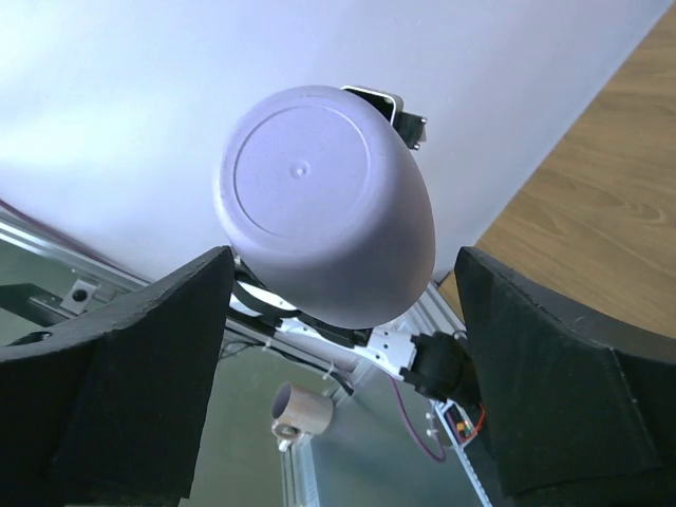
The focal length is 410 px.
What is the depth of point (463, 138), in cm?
76.1
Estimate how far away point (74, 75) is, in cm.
62.7
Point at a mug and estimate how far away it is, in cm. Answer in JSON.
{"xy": [301, 411], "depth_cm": 90.6}
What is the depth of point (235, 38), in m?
0.640
